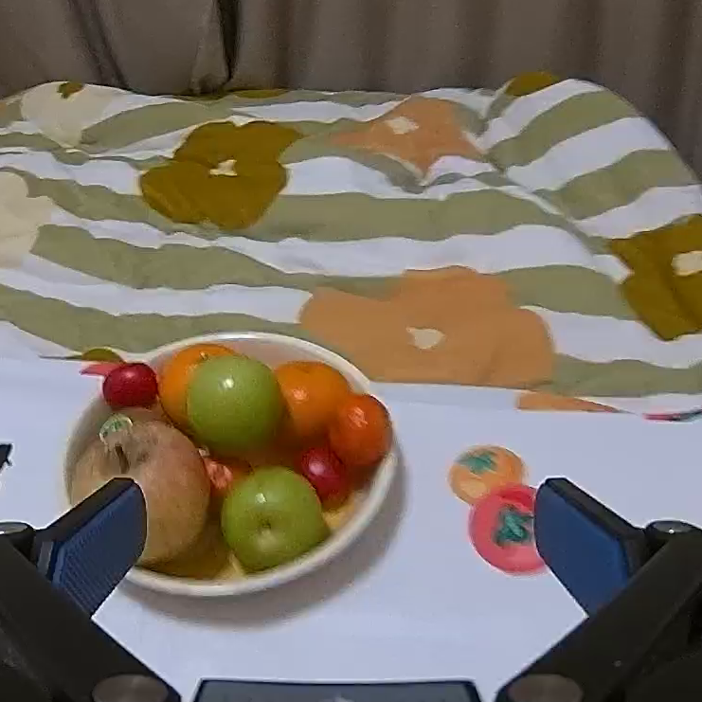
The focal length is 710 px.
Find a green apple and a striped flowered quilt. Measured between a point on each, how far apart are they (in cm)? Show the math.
Green apple: at (274, 514), depth ≈ 34.2 cm
Striped flowered quilt: at (521, 241), depth ≈ 86.0 cm
Offset across the image ≈ 33.0 cm
Depth offset = 86.0 - 34.2 = 51.8 cm
Total distance = √(offset across the image² + depth offset²) = √(33.0² + 51.8²) = 61.4 cm
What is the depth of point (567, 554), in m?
0.111
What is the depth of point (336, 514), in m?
0.389
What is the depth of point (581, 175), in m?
1.017
